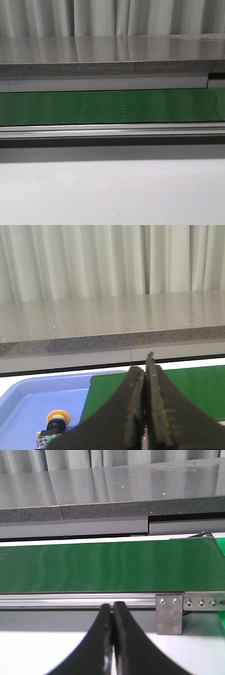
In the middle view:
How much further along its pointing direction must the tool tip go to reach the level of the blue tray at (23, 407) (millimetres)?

287 millimetres

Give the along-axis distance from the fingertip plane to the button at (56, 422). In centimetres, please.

20.3 centimetres

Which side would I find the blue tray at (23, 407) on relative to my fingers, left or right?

Left

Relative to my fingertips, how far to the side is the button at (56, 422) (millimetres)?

138 millimetres to the left

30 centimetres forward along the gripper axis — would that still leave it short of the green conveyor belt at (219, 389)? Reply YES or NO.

NO

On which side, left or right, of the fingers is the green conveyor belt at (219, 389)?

Right

